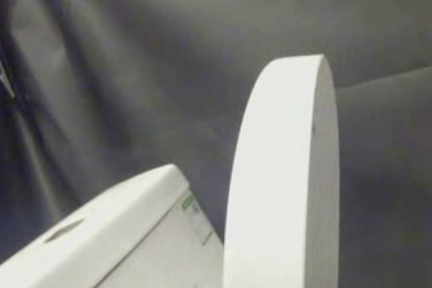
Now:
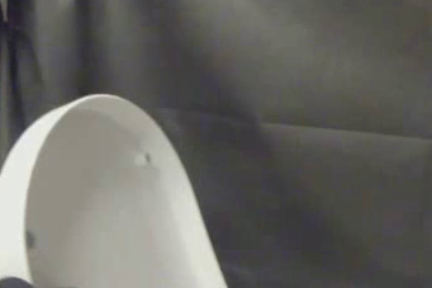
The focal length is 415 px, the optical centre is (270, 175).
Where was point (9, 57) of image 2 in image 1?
[30, 127]
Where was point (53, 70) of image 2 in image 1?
[73, 124]
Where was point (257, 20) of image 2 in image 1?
[241, 7]
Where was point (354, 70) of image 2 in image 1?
[355, 19]
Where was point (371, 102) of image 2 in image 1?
[388, 43]
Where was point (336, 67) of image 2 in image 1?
[337, 23]
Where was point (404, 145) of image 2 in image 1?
out of view
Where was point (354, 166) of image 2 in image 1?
[401, 113]
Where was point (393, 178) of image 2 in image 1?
out of view
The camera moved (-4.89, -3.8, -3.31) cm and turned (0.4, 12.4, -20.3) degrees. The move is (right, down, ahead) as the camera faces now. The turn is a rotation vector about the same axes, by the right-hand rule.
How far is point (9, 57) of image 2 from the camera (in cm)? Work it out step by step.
Match in image 1: (30, 127)
Lens distortion: too large to triangulate
Depth: about 59.2 cm
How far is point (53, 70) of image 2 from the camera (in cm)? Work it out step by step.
Match in image 1: (73, 124)
Lens distortion: too large to triangulate
Depth: about 63.0 cm
